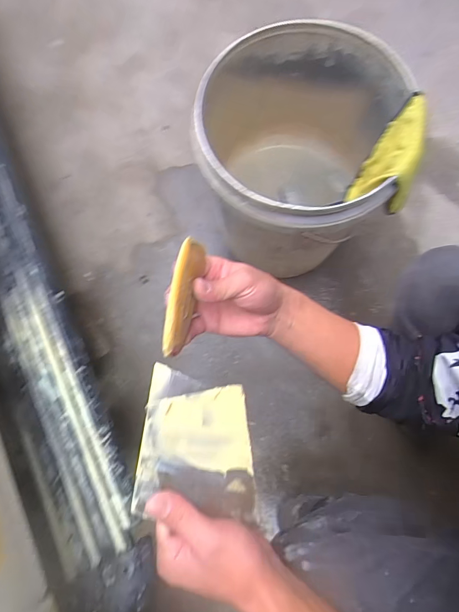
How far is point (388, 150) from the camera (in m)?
0.562
